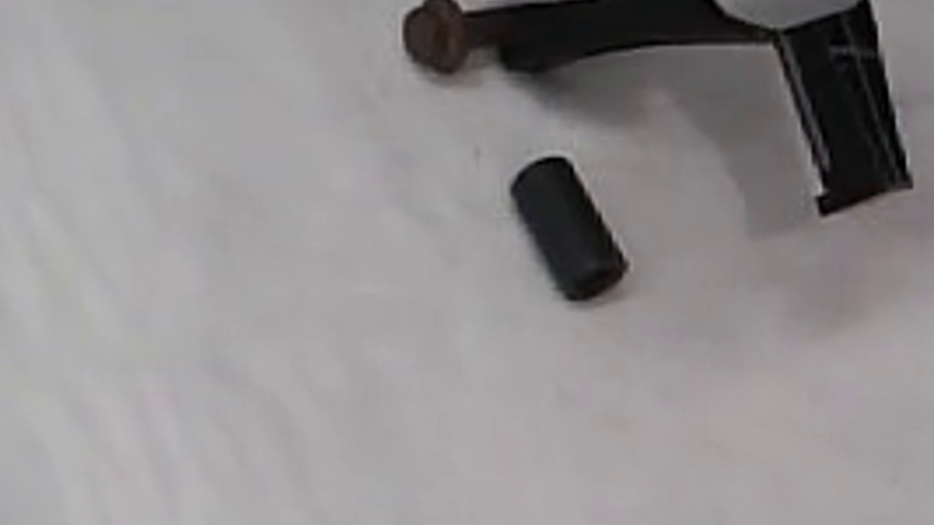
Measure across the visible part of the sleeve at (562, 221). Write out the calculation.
True size ≈ 3.7 cm
Edge pixels: (532, 167), (601, 292)
Apparent size = sqrt((601 - 532)^2 + (292 - 167)^2) = 143 px
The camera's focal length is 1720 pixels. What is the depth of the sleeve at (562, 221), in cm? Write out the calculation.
Distance from the camera = focal length * true size / apparent size = 1720 * 3.7 / 143 = 44.5 cm
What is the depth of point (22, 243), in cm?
39.4
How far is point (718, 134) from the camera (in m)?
0.489
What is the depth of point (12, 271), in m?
0.389
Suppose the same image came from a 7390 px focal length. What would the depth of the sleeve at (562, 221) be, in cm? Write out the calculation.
Distance from the camera = focal length * true size / apparent size = 7390 * 3.7 / 143 = 191.2 cm
